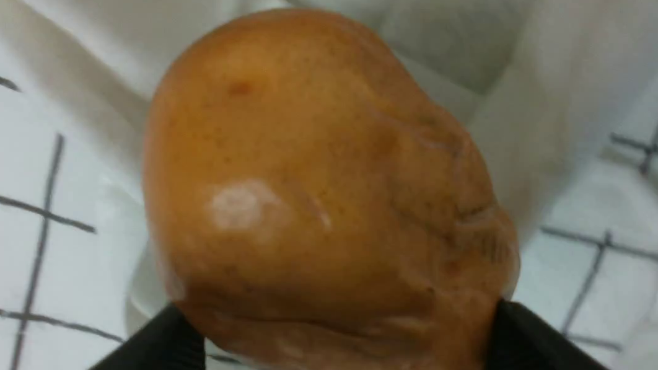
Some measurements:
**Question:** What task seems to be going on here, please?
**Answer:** Grasping or picking something up

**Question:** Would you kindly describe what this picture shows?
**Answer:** A close-up of a shiny, rounded orange-brown object between dark gripper tips, with crumpled white material and a white surface with dark lines behind it.

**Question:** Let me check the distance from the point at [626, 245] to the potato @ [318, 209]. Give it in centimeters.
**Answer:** 16.2

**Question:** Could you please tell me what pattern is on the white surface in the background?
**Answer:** The white surface has a pattern of thin, dark crossing lines.

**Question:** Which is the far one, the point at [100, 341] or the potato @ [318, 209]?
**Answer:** point at [100, 341]

